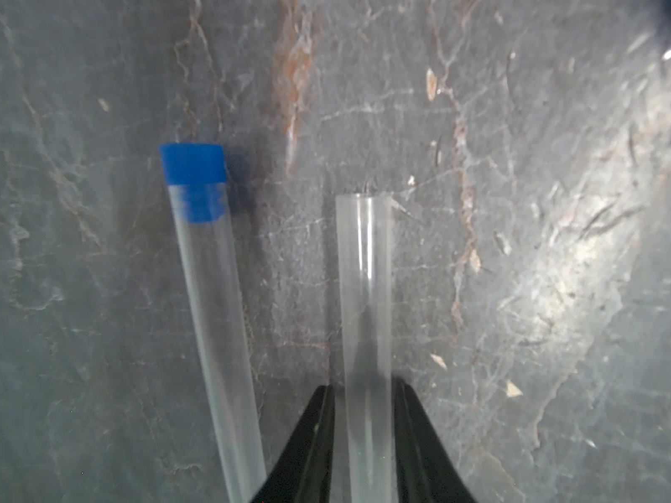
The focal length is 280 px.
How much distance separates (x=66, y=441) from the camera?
145 mm

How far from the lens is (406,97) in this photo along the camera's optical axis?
0.073 metres

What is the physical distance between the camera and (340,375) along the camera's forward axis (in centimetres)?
9.9

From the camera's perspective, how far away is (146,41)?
0.089m

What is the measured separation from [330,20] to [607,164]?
8.0cm

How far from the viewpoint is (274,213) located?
91mm

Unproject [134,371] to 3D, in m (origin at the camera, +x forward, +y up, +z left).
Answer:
(0.123, -0.045, 0.080)

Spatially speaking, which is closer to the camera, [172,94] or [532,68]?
[532,68]

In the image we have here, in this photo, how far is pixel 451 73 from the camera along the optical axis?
6.9cm

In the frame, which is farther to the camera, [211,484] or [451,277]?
[211,484]

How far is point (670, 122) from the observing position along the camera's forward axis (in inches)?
2.32

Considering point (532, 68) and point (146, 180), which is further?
point (146, 180)

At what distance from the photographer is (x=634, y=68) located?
0.058 meters

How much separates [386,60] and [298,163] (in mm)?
36

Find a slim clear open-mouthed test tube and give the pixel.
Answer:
[364, 283]

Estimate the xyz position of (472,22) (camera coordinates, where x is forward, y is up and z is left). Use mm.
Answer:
(65, 53, -34)

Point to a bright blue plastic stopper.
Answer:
(192, 164)

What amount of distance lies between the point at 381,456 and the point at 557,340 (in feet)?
0.230

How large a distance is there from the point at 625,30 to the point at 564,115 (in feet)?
0.066
